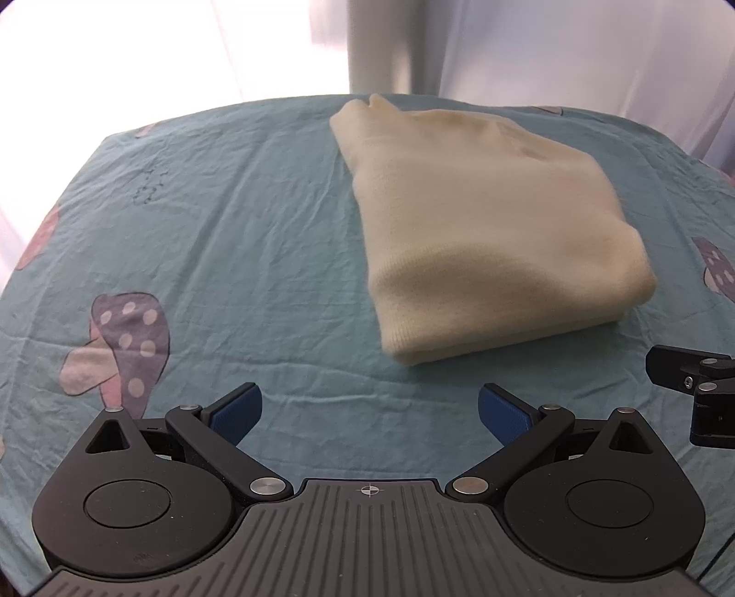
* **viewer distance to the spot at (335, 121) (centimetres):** 33.8
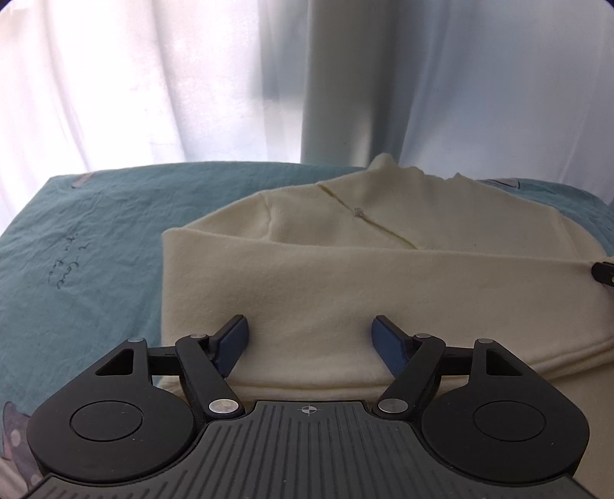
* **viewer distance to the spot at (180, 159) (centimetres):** 40.5
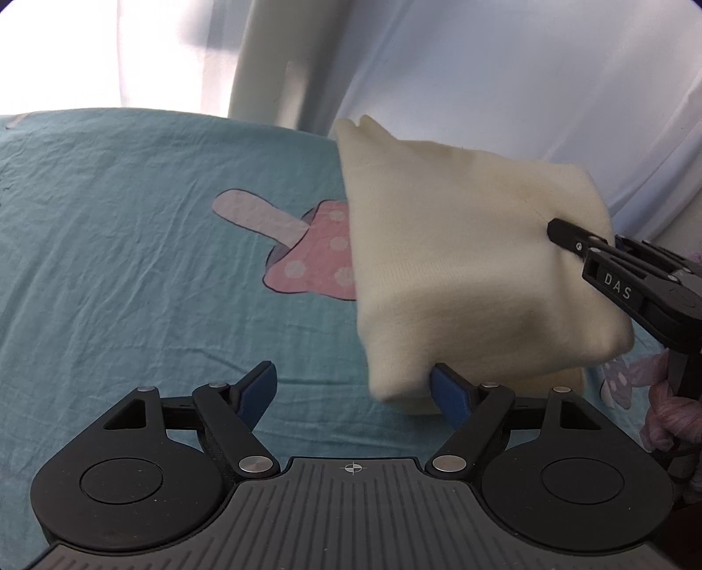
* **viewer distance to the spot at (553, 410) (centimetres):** 7.6
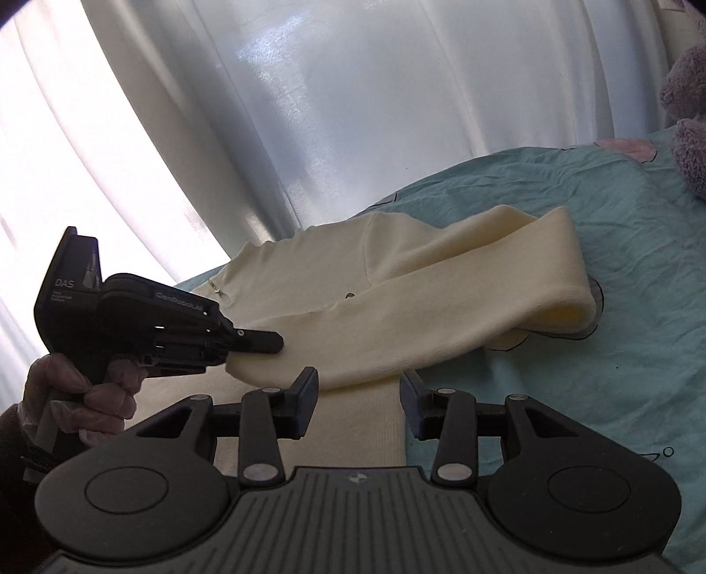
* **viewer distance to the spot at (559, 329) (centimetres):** 17.9
